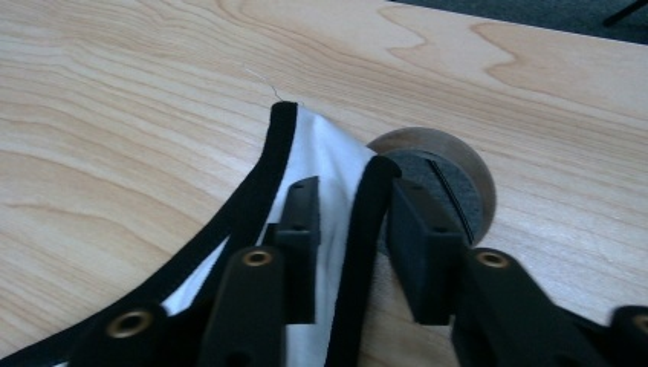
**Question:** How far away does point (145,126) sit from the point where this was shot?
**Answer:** 0.140 m.

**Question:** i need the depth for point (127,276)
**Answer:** 0.115 m.

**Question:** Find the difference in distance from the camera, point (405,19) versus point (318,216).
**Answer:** 0.057 m.

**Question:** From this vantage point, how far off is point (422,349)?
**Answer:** 0.095 m.

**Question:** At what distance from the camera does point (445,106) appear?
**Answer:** 0.126 m.

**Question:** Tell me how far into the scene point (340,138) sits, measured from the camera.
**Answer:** 0.105 m.

